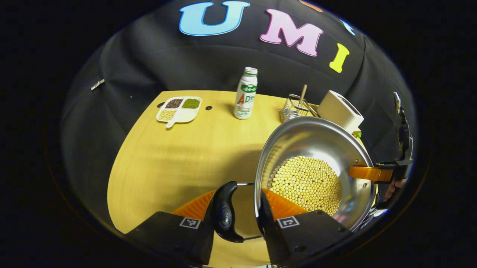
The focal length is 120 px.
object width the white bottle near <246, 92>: 0.058 m
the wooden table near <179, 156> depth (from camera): 0.292 m
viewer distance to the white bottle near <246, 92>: 0.334 m
